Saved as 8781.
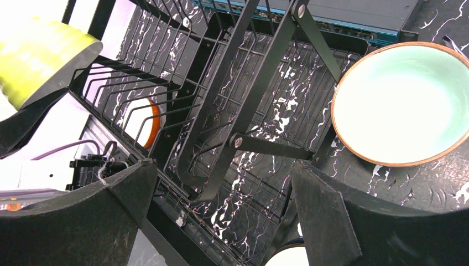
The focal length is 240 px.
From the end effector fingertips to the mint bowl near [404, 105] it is 19.4 cm.
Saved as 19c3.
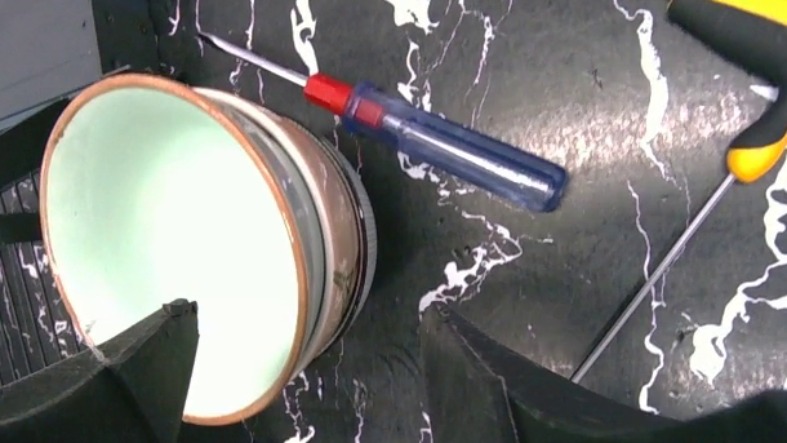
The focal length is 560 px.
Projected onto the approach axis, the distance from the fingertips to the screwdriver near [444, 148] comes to 9.2 cm.
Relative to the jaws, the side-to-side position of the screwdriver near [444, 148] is 5.4 cm to the right.
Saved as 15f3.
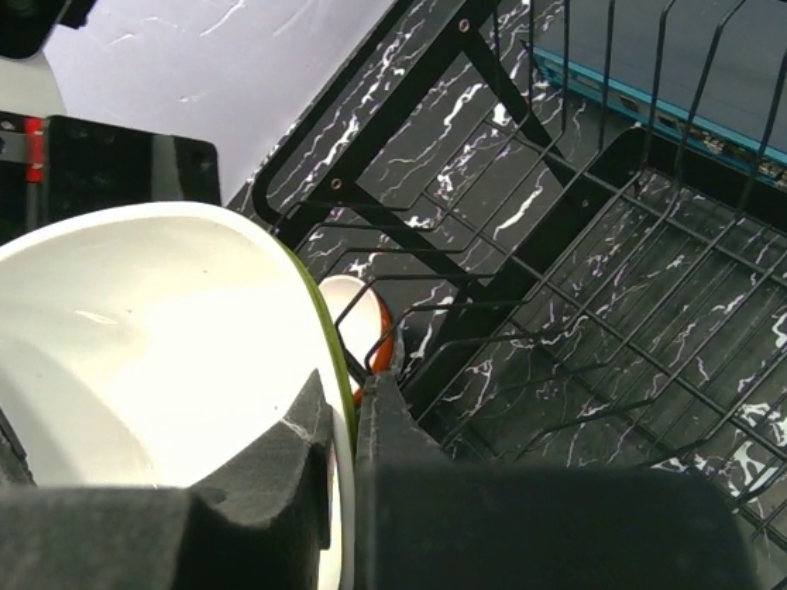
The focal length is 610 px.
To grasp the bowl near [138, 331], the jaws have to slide left.
